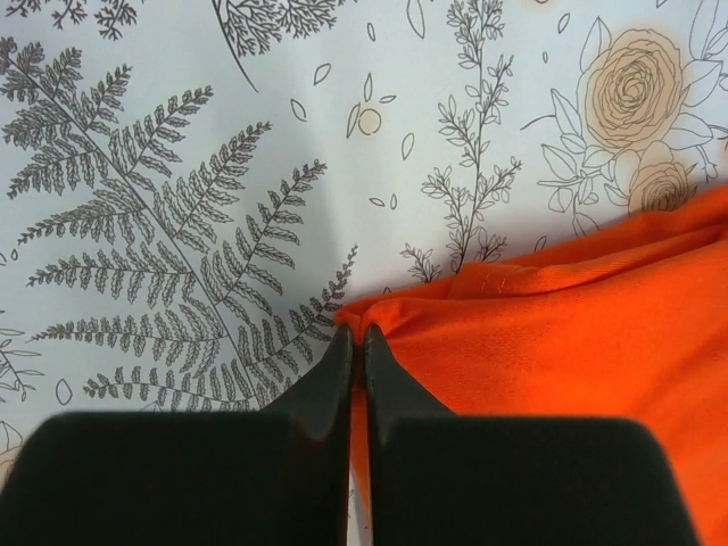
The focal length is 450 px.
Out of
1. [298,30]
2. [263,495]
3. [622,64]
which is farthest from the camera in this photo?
[622,64]

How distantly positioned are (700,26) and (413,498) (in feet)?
0.61

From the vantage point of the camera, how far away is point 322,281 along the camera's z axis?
14.8 centimetres

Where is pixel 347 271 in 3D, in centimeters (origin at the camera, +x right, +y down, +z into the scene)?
(-0.6, -0.2, 14.9)

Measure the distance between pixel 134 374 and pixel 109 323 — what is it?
0.064ft

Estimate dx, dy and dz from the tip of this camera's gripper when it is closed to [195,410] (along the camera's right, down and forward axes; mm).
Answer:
(-57, 27, 4)

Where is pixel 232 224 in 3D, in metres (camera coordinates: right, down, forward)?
(-0.040, -0.016, 0.136)

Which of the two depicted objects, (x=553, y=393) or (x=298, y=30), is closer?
(x=298, y=30)

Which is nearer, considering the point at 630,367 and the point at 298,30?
the point at 298,30

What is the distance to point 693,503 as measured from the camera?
190 millimetres

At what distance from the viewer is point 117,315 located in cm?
13.8

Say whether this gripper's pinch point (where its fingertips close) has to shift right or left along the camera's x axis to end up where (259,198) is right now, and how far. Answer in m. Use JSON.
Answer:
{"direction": "left", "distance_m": 0.030}

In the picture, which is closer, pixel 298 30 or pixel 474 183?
pixel 298 30

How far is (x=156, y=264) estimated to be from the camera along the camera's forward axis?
135 mm

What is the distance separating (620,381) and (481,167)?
9.0 cm

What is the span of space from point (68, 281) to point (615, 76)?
0.18 metres

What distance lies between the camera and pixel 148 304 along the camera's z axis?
13.9cm

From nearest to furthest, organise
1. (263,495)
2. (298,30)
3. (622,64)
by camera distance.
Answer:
1. (263,495)
2. (298,30)
3. (622,64)

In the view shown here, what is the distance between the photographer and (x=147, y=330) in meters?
0.14

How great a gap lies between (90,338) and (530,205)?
0.15 meters

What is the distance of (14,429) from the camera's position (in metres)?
0.14

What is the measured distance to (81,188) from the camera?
124 millimetres

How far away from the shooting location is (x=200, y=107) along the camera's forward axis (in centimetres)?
12.4

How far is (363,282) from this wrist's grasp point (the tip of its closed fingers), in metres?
0.02

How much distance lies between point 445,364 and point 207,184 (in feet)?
0.30

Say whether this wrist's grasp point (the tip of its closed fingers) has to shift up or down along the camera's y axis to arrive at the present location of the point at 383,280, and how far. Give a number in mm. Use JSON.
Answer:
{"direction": "up", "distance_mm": 18}

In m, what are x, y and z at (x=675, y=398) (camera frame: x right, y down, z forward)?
(0.118, 0.046, 0.167)
